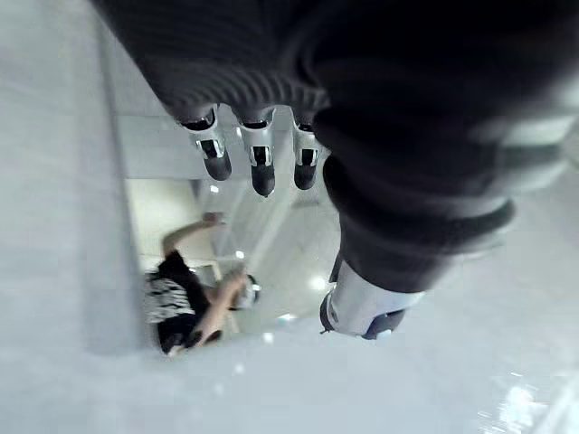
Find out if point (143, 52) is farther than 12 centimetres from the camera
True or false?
false
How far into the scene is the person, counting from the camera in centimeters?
17.4
